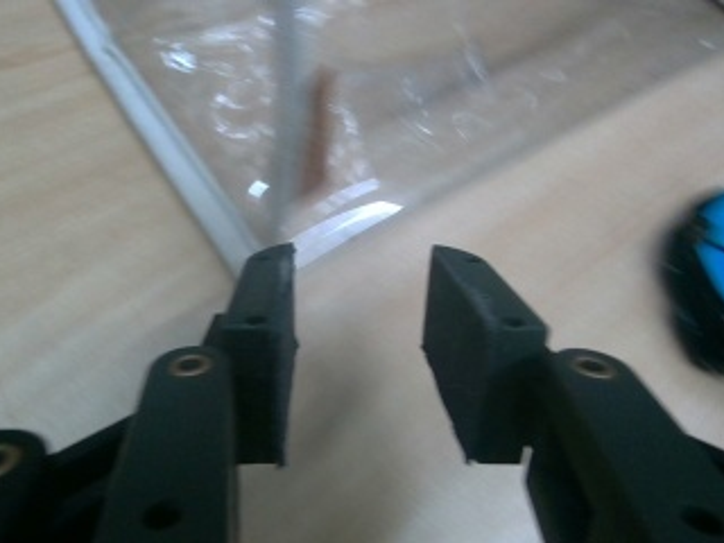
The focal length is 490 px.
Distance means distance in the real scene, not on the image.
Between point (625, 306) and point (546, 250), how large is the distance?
0.027 meters

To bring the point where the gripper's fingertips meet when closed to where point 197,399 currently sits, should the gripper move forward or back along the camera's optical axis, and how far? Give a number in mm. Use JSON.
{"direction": "back", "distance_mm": 52}

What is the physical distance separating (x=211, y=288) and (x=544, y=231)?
0.103 metres

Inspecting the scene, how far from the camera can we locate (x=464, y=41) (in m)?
0.194

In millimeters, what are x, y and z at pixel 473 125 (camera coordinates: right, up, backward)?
(39, 51, -175)

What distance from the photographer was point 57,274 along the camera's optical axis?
13.0 centimetres

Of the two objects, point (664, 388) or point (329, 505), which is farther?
point (664, 388)

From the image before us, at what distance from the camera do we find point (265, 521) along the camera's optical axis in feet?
0.364

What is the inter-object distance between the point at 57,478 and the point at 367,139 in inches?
5.34

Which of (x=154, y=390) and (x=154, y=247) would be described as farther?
(x=154, y=247)

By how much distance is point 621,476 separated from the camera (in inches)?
1.95

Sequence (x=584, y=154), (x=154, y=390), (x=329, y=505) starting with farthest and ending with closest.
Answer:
(x=584, y=154) > (x=329, y=505) > (x=154, y=390)

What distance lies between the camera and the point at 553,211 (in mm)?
163

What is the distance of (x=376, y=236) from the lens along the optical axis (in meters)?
0.149

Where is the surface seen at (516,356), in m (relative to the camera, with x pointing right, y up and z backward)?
(0.021, -0.012, -0.070)

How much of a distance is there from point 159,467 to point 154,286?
91mm

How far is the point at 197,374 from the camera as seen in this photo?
6.6cm

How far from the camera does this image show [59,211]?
5.45 inches

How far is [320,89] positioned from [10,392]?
0.134 m

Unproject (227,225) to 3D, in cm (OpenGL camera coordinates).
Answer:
(-4.1, 1.4, -14.4)

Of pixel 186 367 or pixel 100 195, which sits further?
pixel 100 195

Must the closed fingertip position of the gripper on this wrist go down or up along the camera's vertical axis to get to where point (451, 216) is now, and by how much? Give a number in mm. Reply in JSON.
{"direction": "up", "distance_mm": 24}

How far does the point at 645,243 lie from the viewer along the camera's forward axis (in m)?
0.162

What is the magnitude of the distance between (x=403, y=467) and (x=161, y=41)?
0.545 feet

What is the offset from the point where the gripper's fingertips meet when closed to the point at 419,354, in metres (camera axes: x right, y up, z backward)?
(0.016, -0.016, -0.022)

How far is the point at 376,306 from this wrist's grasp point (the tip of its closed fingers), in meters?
0.027

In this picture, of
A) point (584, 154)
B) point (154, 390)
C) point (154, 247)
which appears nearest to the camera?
point (154, 390)
